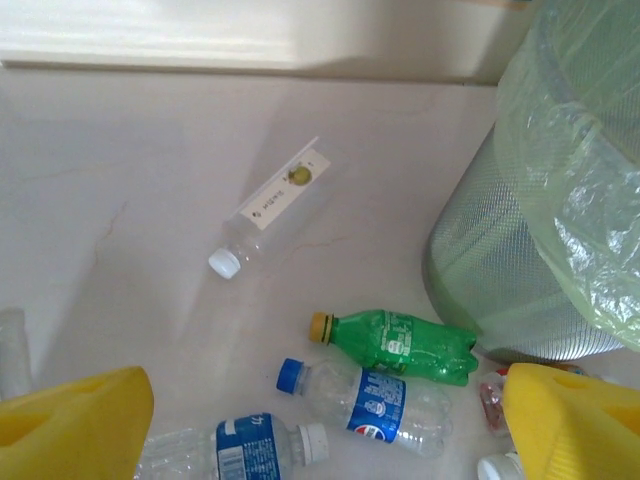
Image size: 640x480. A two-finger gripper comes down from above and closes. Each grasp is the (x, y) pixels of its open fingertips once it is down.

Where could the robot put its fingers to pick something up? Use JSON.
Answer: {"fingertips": [[245, 196], [309, 221]]}

